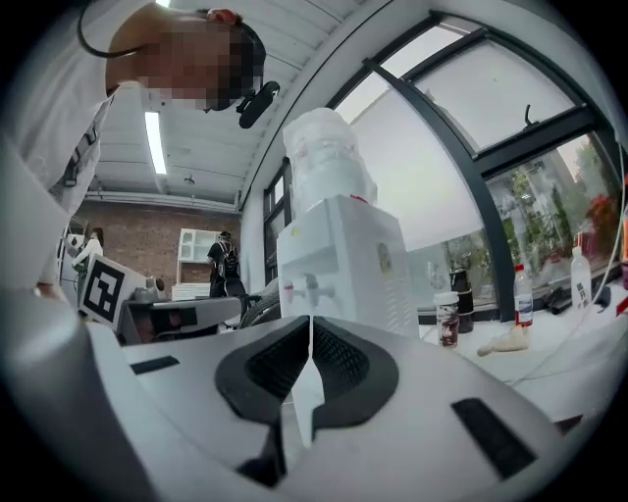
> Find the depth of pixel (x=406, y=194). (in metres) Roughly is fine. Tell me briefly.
The z-distance from the camera to pixel (x=406, y=194) is 0.74 m.
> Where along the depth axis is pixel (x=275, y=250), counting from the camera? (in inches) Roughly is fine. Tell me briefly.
Relative to the camera, pixel (x=275, y=250) sits at a depth of 96 in.
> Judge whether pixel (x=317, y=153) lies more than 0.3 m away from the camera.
Yes
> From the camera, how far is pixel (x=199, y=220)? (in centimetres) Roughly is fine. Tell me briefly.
Looking through the camera, pixel (x=199, y=220) is about 286 cm away.
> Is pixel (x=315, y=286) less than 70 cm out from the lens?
Yes
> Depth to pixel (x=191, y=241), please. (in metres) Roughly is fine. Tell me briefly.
Seen from the camera, pixel (x=191, y=241) lies at a depth of 2.46 m.
